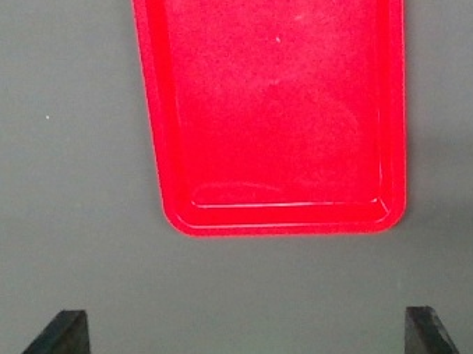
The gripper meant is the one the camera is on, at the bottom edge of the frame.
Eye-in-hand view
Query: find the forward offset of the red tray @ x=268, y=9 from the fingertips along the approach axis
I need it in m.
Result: About 0.405 m along the axis.
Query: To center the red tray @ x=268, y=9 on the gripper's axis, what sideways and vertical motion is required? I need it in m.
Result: Go 0.006 m to the left and 0.161 m up.
